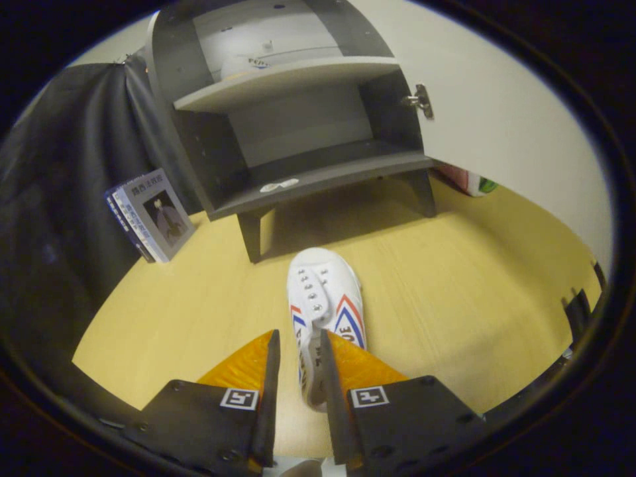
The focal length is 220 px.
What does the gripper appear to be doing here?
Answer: It seems to be picking up the shoe, perhaps to put it in the open cabinet.
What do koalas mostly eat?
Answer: Eucalyptus leaves
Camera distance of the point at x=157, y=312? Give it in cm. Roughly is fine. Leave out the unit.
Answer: 30
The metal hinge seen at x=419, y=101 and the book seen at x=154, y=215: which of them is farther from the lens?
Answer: book
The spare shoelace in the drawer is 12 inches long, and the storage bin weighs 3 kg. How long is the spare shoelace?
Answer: The spare shoelace is 12 inches long.
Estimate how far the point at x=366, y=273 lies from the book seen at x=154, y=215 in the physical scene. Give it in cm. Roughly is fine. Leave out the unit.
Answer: 52
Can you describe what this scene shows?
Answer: A gripper with orange and black fingers is reaching toward a white shoe with red and blue stripes on a pale wooden surface. Behind the shoe is an open grey cabinet on legs, with a shelf inside and a white door swung to the right. Books stand on the left in front of a dark cloth.
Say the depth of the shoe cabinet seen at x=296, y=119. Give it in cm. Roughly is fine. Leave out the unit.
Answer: 50
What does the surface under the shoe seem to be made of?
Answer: It seems to be made of pale wood or a wood-look material.
